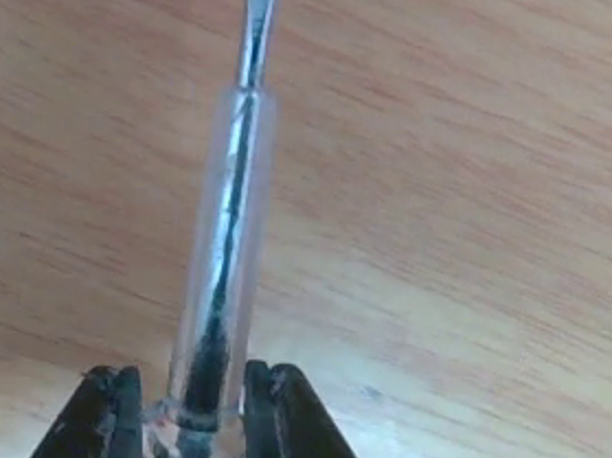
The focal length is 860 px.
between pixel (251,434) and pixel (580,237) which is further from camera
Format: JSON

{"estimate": "pixel (580,237)"}

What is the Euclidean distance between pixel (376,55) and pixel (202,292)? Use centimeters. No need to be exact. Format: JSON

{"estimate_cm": 4}

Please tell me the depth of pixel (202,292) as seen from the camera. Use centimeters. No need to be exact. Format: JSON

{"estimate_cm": 10}

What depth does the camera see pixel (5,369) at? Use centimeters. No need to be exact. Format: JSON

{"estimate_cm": 10}

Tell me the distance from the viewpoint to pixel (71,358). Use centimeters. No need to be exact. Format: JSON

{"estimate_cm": 11}

